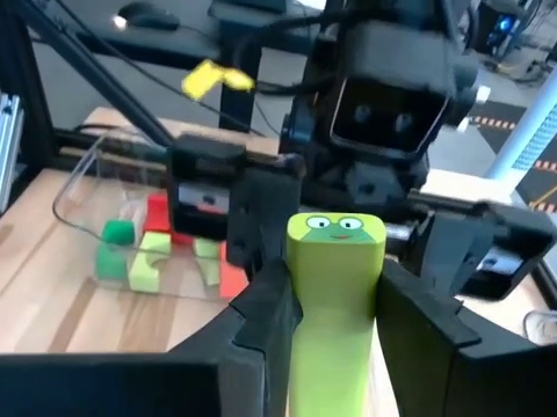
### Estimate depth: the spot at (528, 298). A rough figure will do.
The depth is 51 cm.

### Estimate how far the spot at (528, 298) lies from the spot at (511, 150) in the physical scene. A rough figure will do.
Best guess: 168 cm.

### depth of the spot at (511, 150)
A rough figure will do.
About 189 cm.

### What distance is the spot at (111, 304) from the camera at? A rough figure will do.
41 cm.

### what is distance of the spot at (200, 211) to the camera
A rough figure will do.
The spot at (200, 211) sits about 19 cm away.

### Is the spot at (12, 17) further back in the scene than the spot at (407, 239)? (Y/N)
Y

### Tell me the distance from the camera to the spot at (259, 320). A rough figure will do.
Maybe 7 cm.

